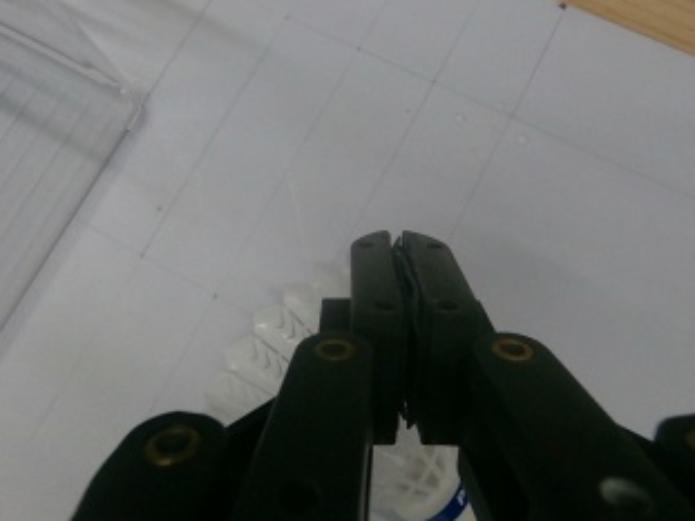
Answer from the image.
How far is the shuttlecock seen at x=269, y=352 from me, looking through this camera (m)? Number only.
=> 0.159
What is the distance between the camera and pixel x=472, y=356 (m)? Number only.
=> 0.074
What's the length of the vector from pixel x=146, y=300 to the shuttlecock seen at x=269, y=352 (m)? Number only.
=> 0.046
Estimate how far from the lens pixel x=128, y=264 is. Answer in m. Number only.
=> 0.167
